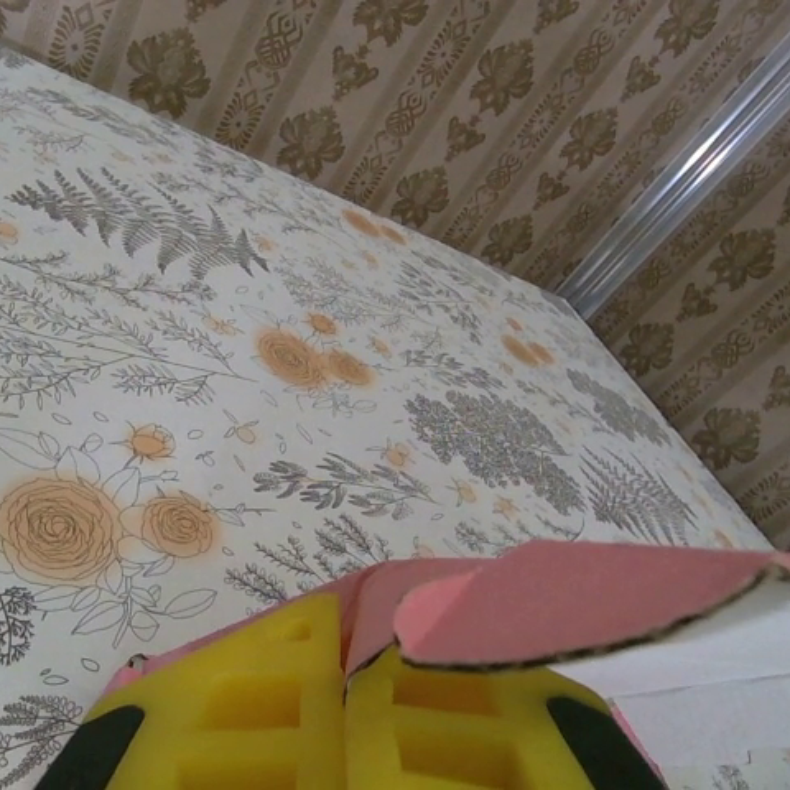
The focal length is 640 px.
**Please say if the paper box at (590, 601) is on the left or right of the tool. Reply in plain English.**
The side of the gripper that the paper box at (590, 601) is on is the right.

